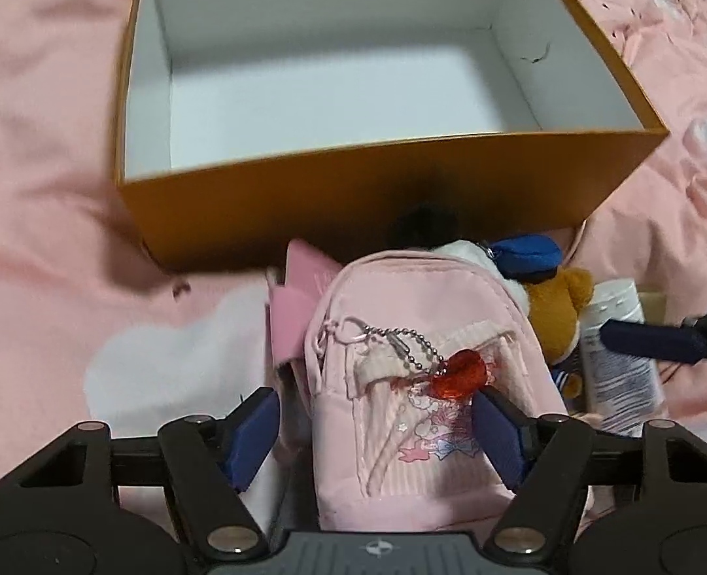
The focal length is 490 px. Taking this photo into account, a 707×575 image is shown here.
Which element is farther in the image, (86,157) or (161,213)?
(86,157)

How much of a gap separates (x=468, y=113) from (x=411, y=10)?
108 mm

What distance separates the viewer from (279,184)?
0.692ft

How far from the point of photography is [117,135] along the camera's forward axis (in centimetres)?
20.5

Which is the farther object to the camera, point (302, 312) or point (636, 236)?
point (636, 236)

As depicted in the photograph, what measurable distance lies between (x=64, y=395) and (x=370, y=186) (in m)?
0.162

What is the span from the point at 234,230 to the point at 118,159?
0.067 meters

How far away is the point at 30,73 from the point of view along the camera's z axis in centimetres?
26.6

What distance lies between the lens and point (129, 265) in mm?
247

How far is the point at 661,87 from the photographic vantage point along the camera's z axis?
0.483 m

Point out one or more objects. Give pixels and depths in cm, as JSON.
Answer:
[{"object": "pink bedspread", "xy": [16, 250], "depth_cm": 20.1}, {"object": "small pink backpack", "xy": [415, 368], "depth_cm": 15.1}, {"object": "red charm", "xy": [461, 376], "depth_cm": 15.2}, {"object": "orange box", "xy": [376, 191], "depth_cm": 23.3}]

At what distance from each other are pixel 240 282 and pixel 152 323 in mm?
52

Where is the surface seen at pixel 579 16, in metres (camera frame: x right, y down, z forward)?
(0.155, -0.189, 0.276)

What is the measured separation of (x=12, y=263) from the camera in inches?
7.79

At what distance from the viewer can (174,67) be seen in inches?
14.36

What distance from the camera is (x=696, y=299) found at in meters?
0.288

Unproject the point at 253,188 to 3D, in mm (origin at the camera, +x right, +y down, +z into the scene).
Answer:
(-44, -43, 210)

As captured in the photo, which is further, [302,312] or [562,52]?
[562,52]
